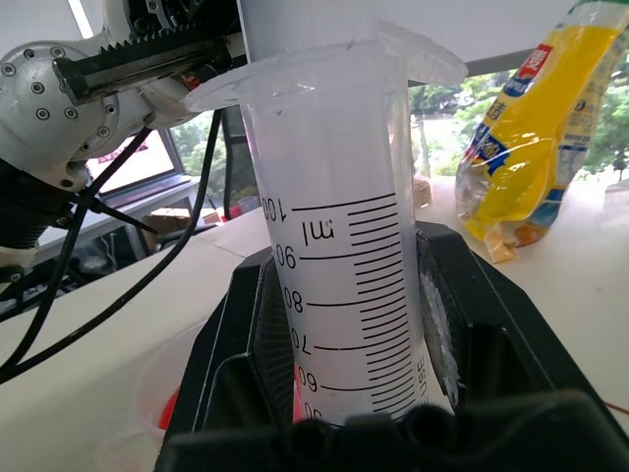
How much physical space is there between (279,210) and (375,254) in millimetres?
21

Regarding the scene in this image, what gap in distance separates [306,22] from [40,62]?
0.172 meters

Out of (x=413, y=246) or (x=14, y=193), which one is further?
(x=14, y=193)

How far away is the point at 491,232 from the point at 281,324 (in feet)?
1.201

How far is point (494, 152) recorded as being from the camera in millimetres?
376

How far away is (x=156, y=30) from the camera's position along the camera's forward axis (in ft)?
0.435

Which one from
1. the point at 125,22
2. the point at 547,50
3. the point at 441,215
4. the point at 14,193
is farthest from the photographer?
the point at 441,215

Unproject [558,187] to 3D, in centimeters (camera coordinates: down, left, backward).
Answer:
(-4.4, -23.0, -35.6)

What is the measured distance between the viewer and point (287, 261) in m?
0.080

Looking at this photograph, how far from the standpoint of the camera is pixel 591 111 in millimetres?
339

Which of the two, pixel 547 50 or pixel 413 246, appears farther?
pixel 547 50

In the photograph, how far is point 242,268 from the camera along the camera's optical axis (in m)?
0.084

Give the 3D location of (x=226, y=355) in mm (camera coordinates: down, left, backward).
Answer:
(19, 13, -62)

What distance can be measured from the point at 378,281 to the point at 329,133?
30 millimetres

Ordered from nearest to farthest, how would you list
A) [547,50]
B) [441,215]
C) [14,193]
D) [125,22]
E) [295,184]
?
[295,184] < [125,22] < [14,193] < [547,50] < [441,215]

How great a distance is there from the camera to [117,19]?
0.479 ft

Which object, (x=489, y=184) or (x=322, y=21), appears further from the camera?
(x=489, y=184)

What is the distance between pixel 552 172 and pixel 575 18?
0.449 feet

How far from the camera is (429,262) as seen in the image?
0.250 feet

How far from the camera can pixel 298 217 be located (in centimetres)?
7.5

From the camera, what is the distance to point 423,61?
78 millimetres

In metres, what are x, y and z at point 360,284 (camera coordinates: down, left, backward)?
(0.010, -0.010, -0.076)

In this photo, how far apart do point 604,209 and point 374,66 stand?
0.515 metres
